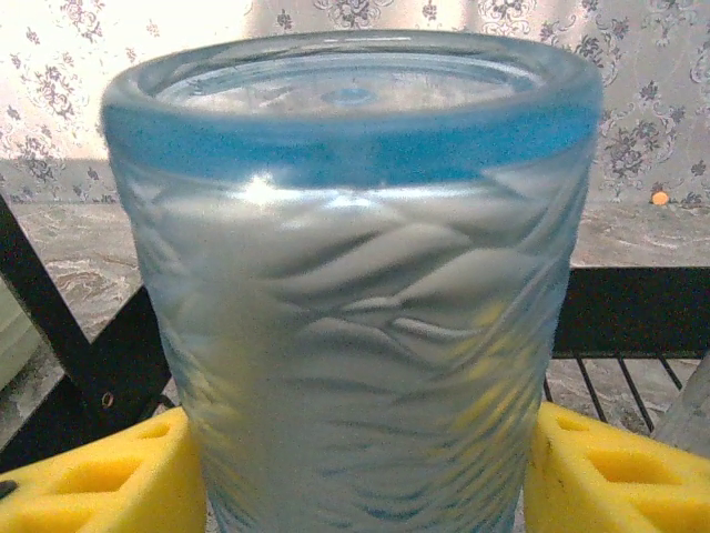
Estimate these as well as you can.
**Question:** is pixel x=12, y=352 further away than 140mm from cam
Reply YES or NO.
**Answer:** YES

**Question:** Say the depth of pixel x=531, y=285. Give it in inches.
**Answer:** 2.4in

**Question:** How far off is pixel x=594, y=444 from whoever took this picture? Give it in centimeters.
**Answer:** 7.2cm

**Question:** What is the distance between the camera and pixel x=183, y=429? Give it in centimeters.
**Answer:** 8.1cm

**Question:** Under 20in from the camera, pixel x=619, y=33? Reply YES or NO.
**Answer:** YES

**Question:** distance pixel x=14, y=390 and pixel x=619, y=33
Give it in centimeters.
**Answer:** 46.3cm

